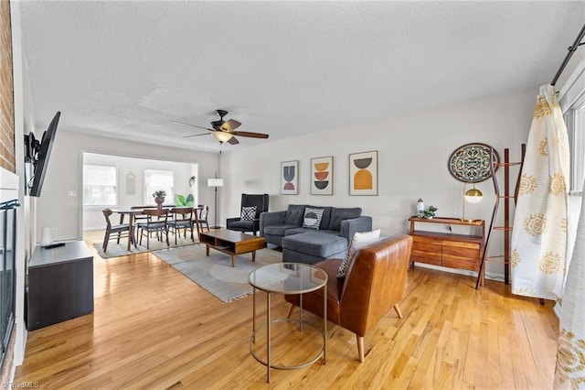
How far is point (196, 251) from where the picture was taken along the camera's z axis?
14.6ft

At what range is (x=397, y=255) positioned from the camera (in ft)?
6.05

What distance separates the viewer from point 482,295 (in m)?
2.73

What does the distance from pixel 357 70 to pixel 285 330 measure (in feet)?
8.57

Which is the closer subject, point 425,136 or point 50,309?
point 50,309

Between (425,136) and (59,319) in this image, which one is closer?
(59,319)

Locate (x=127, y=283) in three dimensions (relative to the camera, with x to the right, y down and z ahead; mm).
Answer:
(-2041, 1091, 3006)

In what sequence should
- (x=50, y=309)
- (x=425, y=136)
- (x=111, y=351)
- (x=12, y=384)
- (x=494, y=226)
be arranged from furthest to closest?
(x=425, y=136) → (x=494, y=226) → (x=50, y=309) → (x=111, y=351) → (x=12, y=384)

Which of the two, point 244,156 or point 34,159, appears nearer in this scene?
point 34,159

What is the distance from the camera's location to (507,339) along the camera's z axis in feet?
6.32

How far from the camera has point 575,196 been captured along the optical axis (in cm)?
224

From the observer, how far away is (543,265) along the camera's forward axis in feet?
8.02

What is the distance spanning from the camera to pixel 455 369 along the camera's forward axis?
62.9 inches

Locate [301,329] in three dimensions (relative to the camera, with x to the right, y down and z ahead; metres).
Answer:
(0.07, 1.12, 2.04)

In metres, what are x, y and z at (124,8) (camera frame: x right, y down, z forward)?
(-1.19, -1.32, 1.73)

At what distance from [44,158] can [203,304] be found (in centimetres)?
184

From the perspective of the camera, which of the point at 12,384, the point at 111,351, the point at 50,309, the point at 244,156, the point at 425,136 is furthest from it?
the point at 244,156

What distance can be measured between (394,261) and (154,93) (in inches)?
136

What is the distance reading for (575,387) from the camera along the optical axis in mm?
980

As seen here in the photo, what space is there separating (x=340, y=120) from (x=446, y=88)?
1.71 m

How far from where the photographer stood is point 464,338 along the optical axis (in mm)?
1933

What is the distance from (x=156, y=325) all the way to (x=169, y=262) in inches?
74.5

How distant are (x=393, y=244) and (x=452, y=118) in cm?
276
